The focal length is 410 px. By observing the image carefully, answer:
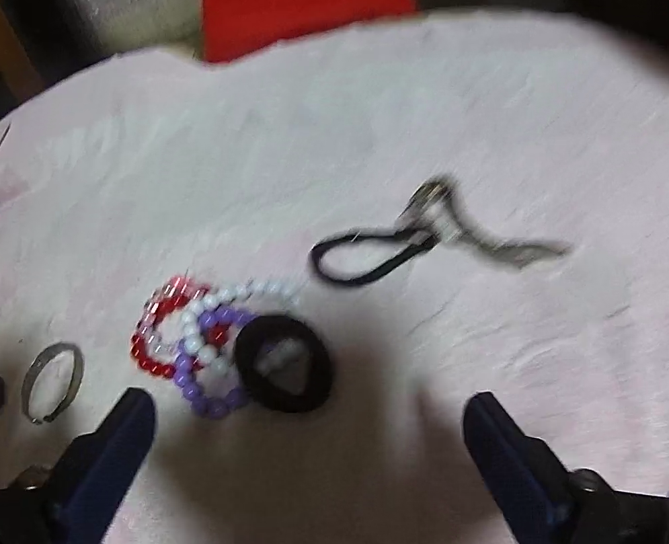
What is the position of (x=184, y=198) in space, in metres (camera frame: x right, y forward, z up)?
(-0.120, 0.314, 0.060)

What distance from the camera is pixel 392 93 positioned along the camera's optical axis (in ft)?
1.13

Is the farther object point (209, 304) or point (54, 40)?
point (54, 40)

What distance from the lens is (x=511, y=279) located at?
197mm

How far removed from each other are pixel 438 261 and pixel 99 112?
54.7 centimetres

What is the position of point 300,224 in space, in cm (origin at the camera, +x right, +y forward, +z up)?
(-2.1, 25.3, 2.9)

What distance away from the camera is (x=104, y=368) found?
0.22 m

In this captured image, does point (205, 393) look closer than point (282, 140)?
Yes

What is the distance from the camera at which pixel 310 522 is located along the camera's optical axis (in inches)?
5.65

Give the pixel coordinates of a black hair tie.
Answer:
[284, 364]

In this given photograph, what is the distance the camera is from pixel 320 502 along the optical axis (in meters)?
0.15

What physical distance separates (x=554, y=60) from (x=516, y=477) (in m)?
0.41

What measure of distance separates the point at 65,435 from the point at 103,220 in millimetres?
208

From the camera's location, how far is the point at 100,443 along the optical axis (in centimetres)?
7.8

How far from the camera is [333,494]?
5.88 inches

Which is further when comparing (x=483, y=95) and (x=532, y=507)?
(x=483, y=95)

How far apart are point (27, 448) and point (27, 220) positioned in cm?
34.0

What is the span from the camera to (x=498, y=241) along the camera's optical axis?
214 millimetres
